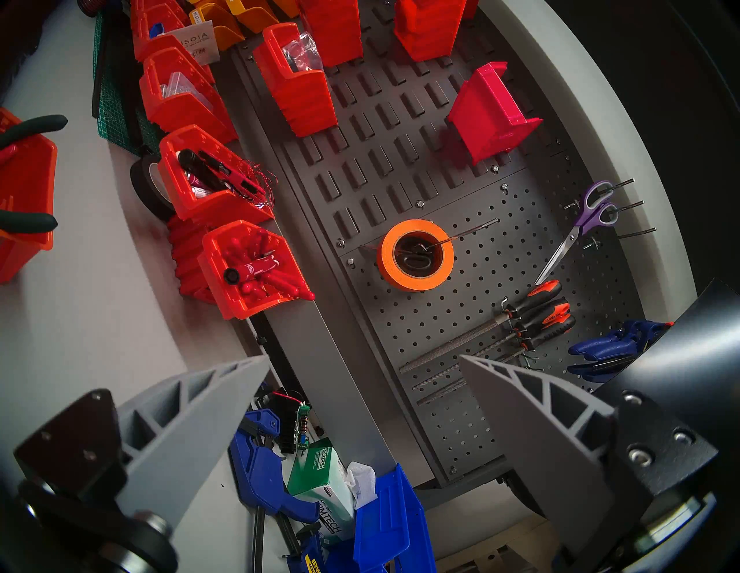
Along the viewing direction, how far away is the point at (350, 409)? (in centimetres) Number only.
44.8
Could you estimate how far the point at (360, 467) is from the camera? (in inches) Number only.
17.0
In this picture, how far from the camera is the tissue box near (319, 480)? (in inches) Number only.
15.0
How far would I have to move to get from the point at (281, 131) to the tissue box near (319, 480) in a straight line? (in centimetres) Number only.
57.6
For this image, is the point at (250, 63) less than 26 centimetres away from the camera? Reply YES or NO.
NO.
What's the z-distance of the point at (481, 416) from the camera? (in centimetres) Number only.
47.8
